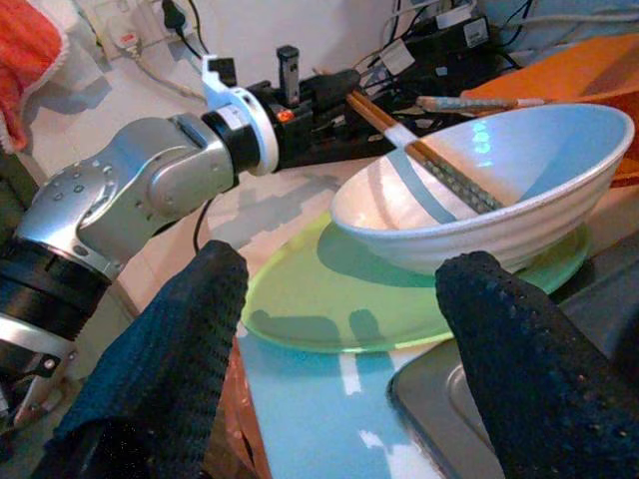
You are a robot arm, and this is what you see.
**Question:** Along the viewing direction, how far away is the point at (212, 248)?
**Answer:** about 9.6 cm

**Question:** Along the viewing direction, how far away is the point at (22, 339)?
**Answer:** about 20.3 cm

**Question:** Along the viewing direction, how far away is the point at (436, 343)?
**Answer:** about 21.2 cm

**Question:** Along the viewing direction, how far away is the point at (269, 462)?
**Answer:** about 19.8 cm

**Question:** Along the viewing direction, how far away is the point at (439, 99)?
**Answer:** about 30.1 cm

